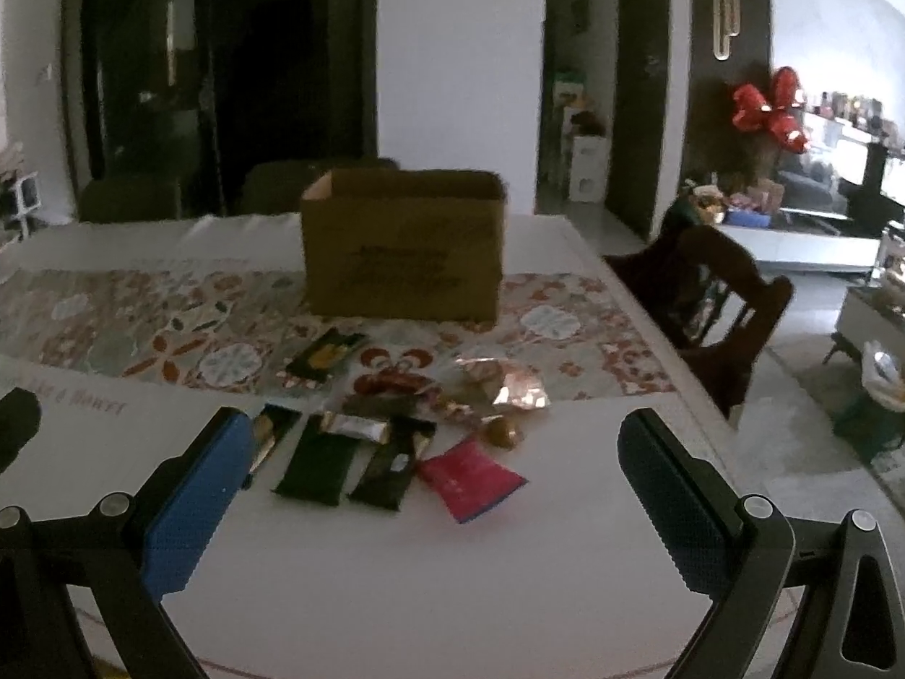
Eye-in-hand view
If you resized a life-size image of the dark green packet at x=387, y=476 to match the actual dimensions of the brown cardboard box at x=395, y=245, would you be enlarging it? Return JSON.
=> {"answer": "yes"}
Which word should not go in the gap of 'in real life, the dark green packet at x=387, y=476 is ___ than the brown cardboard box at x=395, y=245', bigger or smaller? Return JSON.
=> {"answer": "bigger"}
